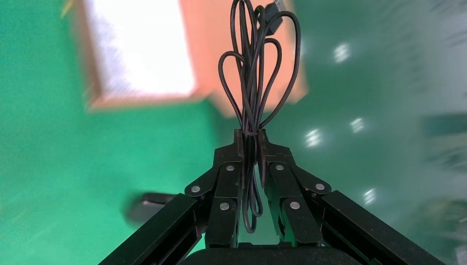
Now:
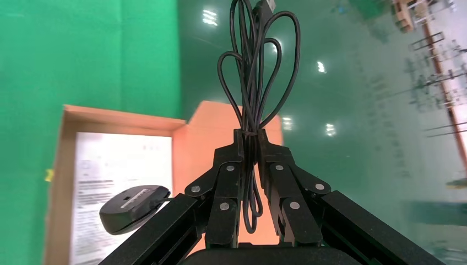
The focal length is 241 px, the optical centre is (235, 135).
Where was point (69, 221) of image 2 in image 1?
[97, 53]
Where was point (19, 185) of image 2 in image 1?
[45, 16]
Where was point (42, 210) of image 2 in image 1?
[71, 42]
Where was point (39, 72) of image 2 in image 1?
out of view
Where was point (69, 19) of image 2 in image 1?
out of view
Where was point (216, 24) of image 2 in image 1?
out of view
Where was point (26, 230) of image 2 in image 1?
[63, 56]
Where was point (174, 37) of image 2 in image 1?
out of view
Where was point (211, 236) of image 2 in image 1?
on the gripper
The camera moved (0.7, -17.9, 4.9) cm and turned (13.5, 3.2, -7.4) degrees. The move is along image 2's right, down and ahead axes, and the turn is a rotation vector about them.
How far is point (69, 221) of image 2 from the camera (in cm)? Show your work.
Same point in image 1: (97, 53)
Lens distortion: small
Without the rotation = (97, 53) rotated by (-13.5, -3.2, 7.4) degrees = (95, 94)
Parallax in y = 94 − 221 = -127 px
Pixels from centre = 94 − 135 = -41 px
Depth = (focal length × move down − pixels from centre × move ahead) ÷ parallax = (241 × (-17.9) − (-41) × 4.9) ÷ (-127) = (-4313.9 − (-200.9)) ÷ (-127) = -4113 ÷ (-127) = 32.4 cm
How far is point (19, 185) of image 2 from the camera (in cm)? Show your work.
Same point in image 1: (45, 16)
Lens distortion: small
Without the rotation = (45, 16) rotated by (-13.5, -3.2, 7.4) degrees = (54, 55)
Parallax in y = 55 − 185 = -130 px
Pixels from centre = 55 − 135 = -80 px
Depth = (focal length × move down − pixels from centre × move ahead) ÷ parallax = (241 × (-17.9) − (-80) × 4.9) ÷ (-130) = (-4313.9 − (-392)) ÷ (-130) = -3921.9 ÷ (-130) = 30.2 cm
